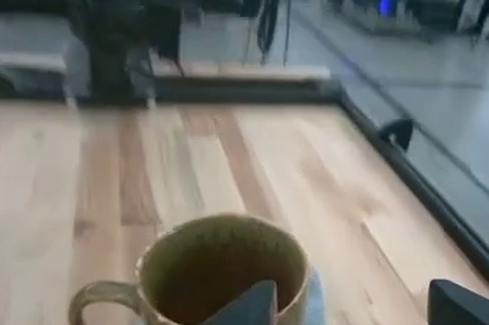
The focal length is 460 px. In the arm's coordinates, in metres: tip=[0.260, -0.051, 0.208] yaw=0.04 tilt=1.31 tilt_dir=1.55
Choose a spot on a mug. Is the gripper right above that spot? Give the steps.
Mug: at (216, 288)
Where the gripper would land: below the image
Offset right in the image ≈ -0.044 m
Offset up in the image ≈ 0.164 m
Image right, in the arm's axes = (cos(yaw), sin(yaw)) = (cos(0.04), sin(0.04)) = (0.999, 0.040)
Image up, in the arm's axes = (-sin(yaw), cos(yaw)) = (-0.040, 0.999)
Move = offset right × image right + offset up × image up = -0.044 × (0.999, 0.040) + 0.164 × (-0.040, 0.999) = (-0.051, 0.162) m
Target = tip + move = (0.260, -0.051) + (-0.051, 0.162) = (0.209, 0.111) m
Distance to move = √((-0.051)² + 0.162²) = 0.170 m
Lined up (within 0.02 m)? 0.170 ≥ 0.02, so no
